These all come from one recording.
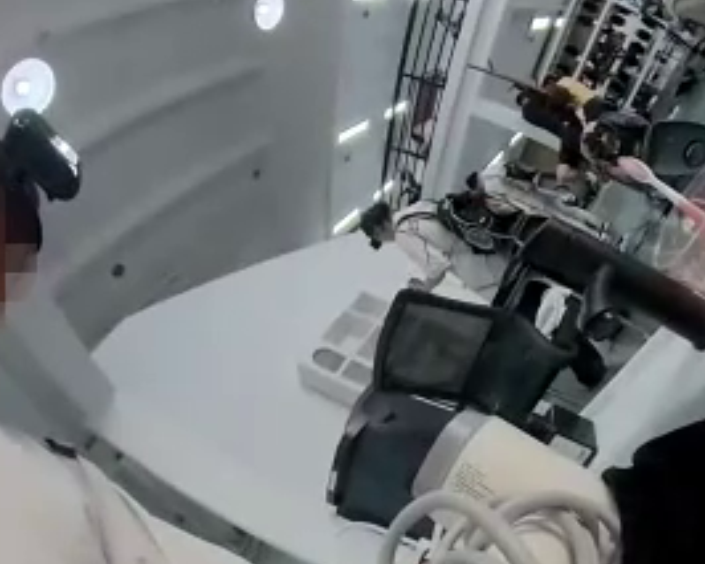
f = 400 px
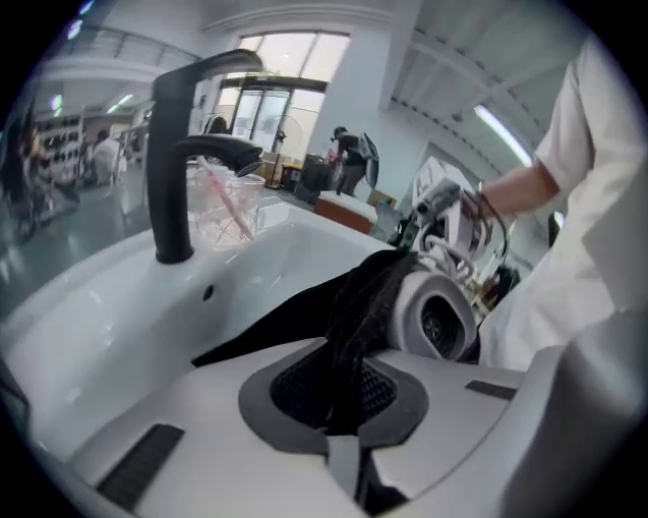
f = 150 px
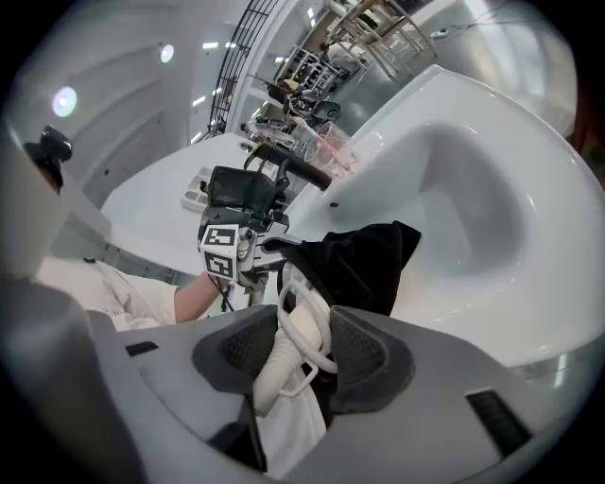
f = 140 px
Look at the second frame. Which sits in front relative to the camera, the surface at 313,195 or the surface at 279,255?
The surface at 279,255
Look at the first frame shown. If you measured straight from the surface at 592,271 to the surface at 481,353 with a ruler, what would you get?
~1.09 m
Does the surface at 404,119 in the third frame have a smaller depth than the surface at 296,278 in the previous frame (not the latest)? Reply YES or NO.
YES
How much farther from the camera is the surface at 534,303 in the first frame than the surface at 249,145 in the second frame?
1.25 m
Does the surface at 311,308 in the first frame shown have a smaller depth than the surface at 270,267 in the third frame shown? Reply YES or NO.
NO
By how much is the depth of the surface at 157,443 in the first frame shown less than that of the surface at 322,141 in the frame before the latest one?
0.82 m
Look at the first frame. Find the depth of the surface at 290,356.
~3.14 m
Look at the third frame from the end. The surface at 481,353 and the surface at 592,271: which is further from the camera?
The surface at 481,353
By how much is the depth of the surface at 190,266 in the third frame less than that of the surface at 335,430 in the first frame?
1.23 m
